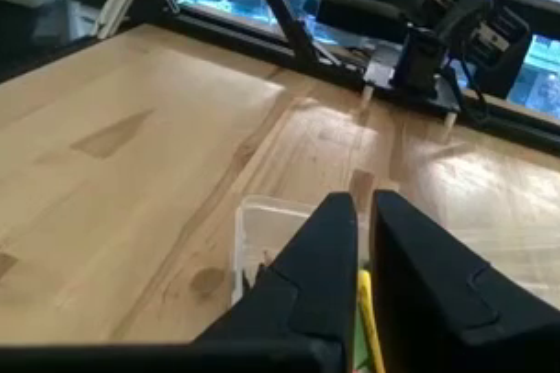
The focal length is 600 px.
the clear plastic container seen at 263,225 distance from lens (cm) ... 43
